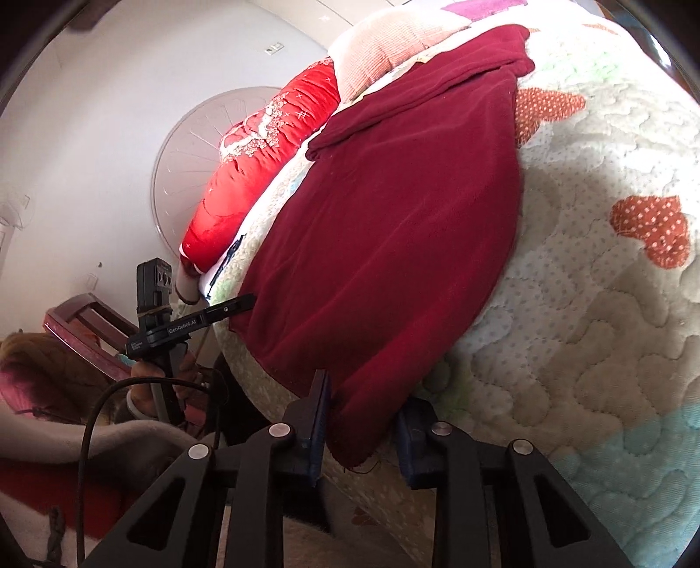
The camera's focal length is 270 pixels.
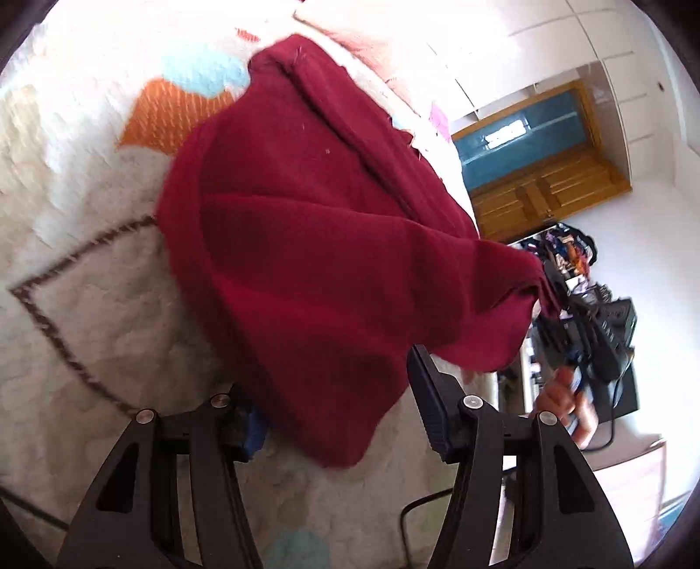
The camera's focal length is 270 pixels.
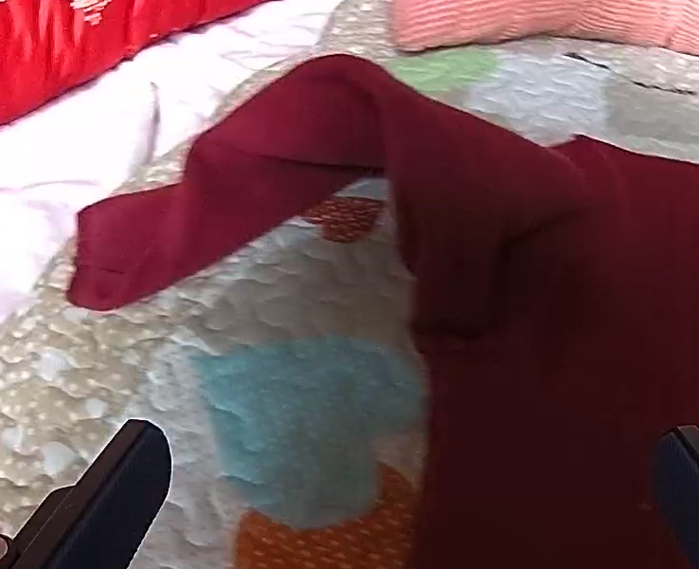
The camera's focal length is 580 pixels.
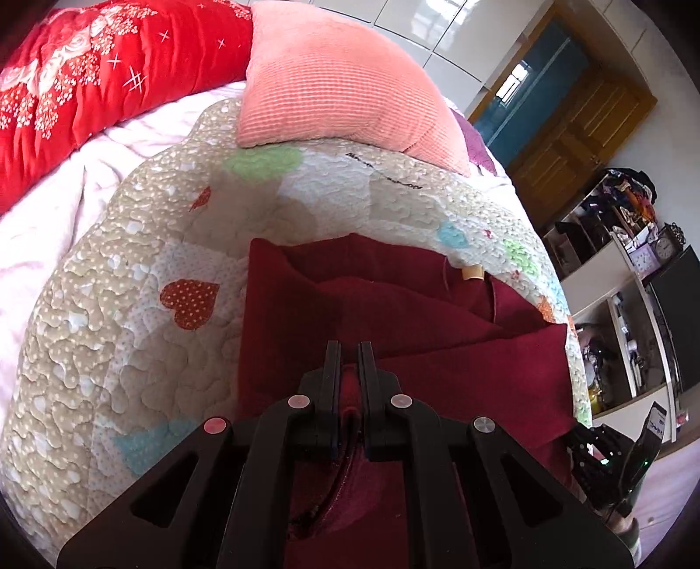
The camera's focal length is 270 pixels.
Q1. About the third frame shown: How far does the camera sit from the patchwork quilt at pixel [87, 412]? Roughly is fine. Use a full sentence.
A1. The patchwork quilt at pixel [87, 412] lies at roughly 9 inches from the camera.

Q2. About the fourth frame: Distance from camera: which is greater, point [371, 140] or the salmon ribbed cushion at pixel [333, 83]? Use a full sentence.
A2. For point [371, 140] versus the salmon ribbed cushion at pixel [333, 83], the deeper object is point [371, 140].

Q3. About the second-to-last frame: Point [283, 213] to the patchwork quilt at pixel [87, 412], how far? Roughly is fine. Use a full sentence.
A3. The distance separating point [283, 213] and the patchwork quilt at pixel [87, 412] is roughly 6 inches.

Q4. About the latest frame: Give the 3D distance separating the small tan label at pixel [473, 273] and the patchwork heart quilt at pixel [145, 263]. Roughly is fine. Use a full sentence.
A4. The actual distance between the small tan label at pixel [473, 273] and the patchwork heart quilt at pixel [145, 263] is close to 12 inches.

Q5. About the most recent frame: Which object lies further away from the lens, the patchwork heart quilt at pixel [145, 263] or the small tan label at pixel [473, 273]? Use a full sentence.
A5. Seen from the camera, of the patchwork heart quilt at pixel [145, 263] and the small tan label at pixel [473, 273] the further one is the small tan label.

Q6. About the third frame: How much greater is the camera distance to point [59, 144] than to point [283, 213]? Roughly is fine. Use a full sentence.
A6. How much farther point [59, 144] is than point [283, 213] from the camera: 3 inches.

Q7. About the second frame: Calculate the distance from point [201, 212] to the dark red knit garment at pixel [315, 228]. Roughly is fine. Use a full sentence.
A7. Point [201, 212] and the dark red knit garment at pixel [315, 228] are 2 inches apart.

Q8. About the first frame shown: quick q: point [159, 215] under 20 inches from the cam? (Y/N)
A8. N

